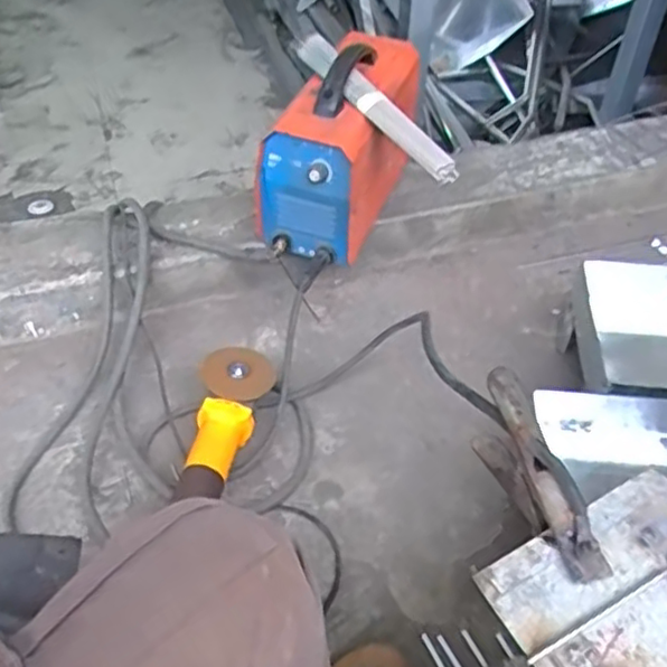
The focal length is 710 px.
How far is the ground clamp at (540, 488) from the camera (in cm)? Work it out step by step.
Edges: (489, 372), (601, 579)
Physical size ≈ 17.1 cm
Size in the image = sqrt((601 - 489)^2 + (579 - 372)^2) = 235 px
Distance = focal length * physical size / size in the image = 710 * 17.1 / 235 = 51.7 cm
